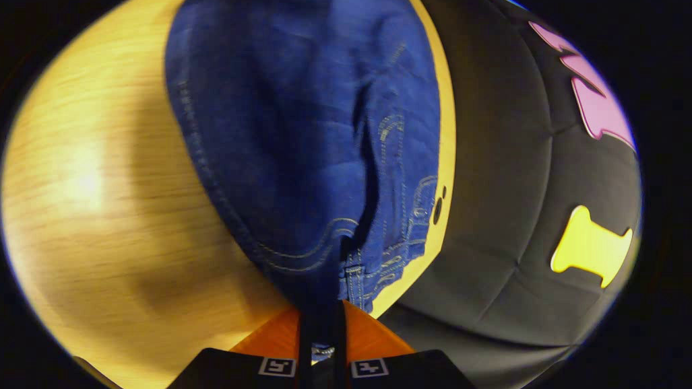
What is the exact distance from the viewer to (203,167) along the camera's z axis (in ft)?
0.238

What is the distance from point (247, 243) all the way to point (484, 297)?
572 mm

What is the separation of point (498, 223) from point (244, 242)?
19.86 inches

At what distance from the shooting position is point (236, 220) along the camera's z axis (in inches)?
3.33

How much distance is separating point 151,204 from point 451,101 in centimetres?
55.1

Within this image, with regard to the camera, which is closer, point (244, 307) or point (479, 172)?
point (244, 307)

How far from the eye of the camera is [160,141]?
55 mm

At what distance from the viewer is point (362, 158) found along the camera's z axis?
134 millimetres

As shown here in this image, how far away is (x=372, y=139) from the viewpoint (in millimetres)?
136

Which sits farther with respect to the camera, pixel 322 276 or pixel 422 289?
pixel 422 289

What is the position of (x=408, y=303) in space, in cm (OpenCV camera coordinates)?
(21.1, 38.2, 58.4)

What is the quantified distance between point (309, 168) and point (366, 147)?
0.054 meters

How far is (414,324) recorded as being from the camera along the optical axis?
0.515 m

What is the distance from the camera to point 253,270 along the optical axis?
0.095 meters

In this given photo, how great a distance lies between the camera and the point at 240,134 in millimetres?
76

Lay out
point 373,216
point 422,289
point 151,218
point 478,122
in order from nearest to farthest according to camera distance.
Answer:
1. point 151,218
2. point 373,216
3. point 478,122
4. point 422,289

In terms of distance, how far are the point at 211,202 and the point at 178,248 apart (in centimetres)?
2.6

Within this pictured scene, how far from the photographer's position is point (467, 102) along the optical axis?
421 millimetres

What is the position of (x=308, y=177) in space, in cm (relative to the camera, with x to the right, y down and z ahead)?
(-1.7, -0.9, 9.7)

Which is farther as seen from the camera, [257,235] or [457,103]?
[457,103]

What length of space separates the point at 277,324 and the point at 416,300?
0.617 m

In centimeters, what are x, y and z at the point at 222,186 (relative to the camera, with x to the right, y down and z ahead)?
(-5.0, -0.4, 7.8)

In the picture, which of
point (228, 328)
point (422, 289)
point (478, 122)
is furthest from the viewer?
point (422, 289)
